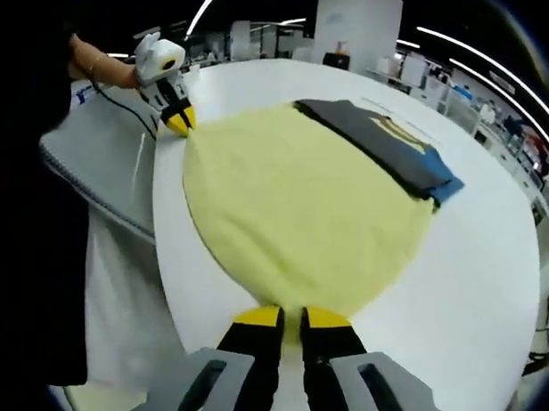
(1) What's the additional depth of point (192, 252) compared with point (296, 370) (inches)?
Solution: approximately 2.4 inches
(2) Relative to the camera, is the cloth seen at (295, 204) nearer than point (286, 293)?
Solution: no
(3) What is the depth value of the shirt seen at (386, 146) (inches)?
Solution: approximately 9.9 inches
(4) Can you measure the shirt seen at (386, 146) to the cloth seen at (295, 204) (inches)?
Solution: approximately 7.8 inches
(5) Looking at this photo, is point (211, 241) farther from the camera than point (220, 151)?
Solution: no
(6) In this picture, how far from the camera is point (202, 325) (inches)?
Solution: approximately 4.1 inches
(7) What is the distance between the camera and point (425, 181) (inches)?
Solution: approximately 7.4 inches
